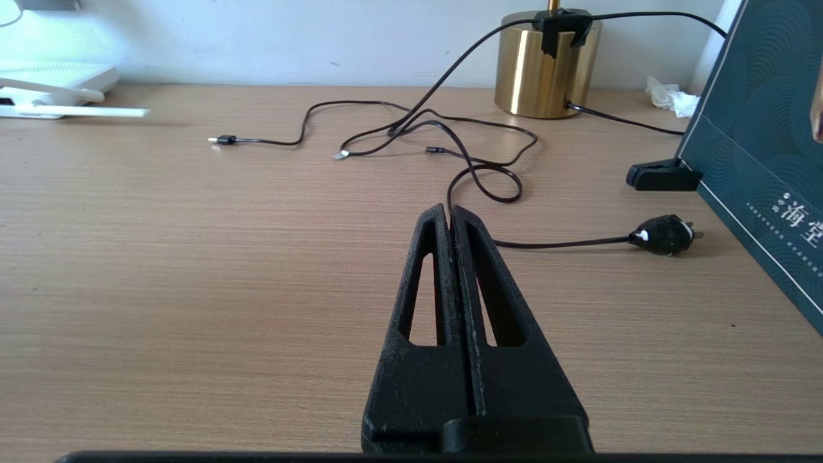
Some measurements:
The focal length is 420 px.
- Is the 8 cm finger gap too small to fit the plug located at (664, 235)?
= no
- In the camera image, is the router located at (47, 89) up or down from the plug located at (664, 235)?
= up
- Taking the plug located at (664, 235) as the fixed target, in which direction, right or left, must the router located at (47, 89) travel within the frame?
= right
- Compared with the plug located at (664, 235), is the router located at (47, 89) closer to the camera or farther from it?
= farther
